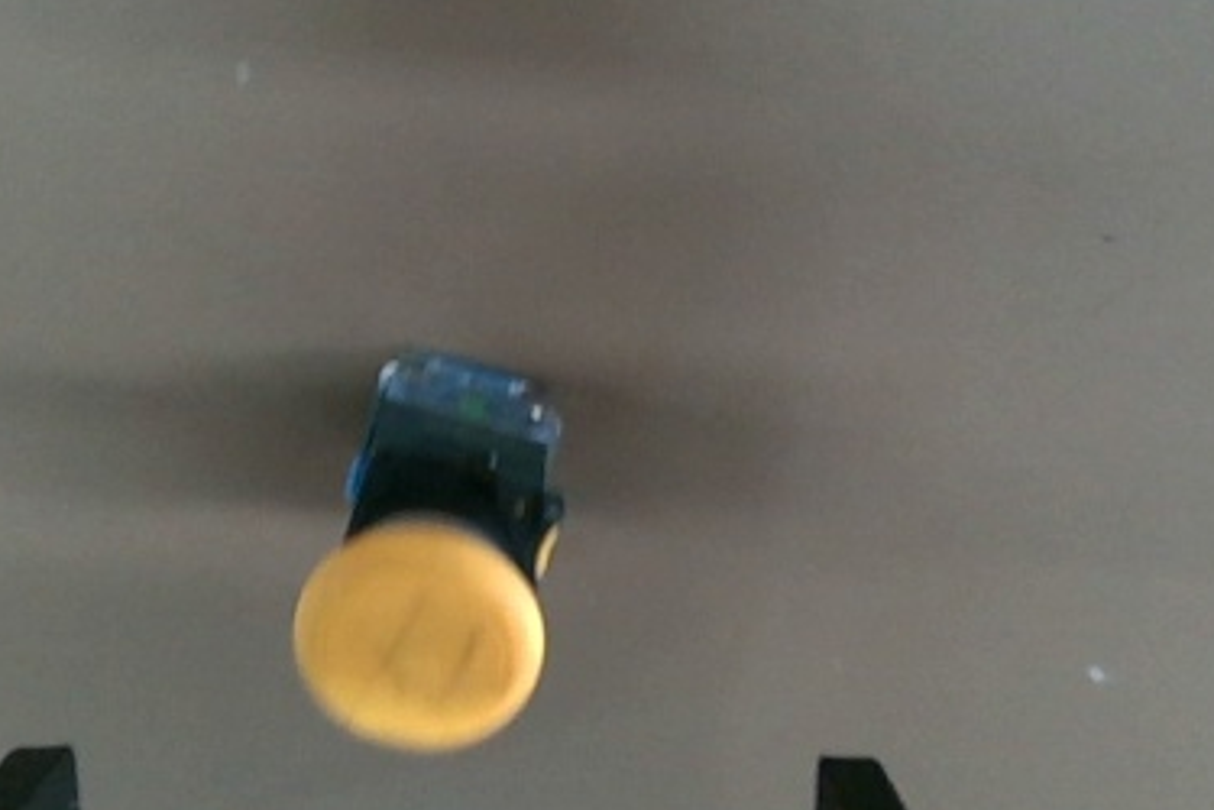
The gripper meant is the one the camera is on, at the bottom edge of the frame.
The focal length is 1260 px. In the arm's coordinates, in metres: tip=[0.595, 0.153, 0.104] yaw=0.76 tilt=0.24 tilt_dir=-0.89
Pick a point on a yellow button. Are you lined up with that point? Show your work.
Yellow button: pixel (422, 636)
Where the gripper would land: (473, 657)
Error right in the image ≈ -0.008 m
Error up in the image ≈ 0.003 m
Image right, in the arm's axes = (cos(yaw), sin(yaw)) = (cos(0.76), sin(0.76)) = (0.725, 0.689)
Image up, in the arm's axes = (-sin(yaw), cos(yaw)) = (-0.689, 0.725)
Move = error right × image right + error up × image up = -0.008 × (0.725, 0.689) + 0.003 × (-0.689, 0.725) = (-0.008, -0.003) m
Target = tip + move = (0.595, 0.153) + (-0.008, -0.003) = (0.587, 0.150) m
Distance to move = √((-0.008)² + (-0.003)²) = 0.009 m
Lined up (within 0.02 m)? 0.009 < 0.02, so yes
